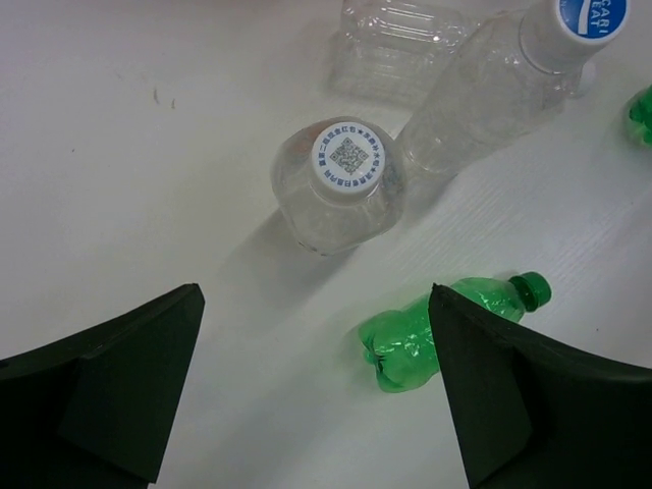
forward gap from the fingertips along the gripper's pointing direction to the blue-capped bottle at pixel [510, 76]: 9.0 cm
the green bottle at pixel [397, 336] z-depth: 29.5 cm
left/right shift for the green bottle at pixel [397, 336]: right by 5.7 cm
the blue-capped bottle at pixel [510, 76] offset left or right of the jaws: right by 8.9 cm
